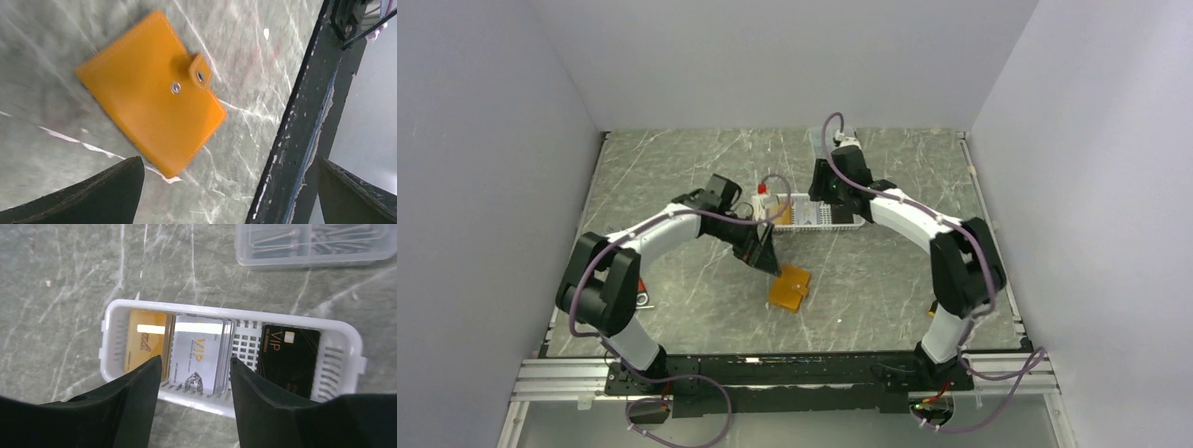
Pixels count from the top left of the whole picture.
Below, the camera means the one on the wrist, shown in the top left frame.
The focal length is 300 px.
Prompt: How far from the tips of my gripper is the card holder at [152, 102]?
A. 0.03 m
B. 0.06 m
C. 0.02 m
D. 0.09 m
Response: D.

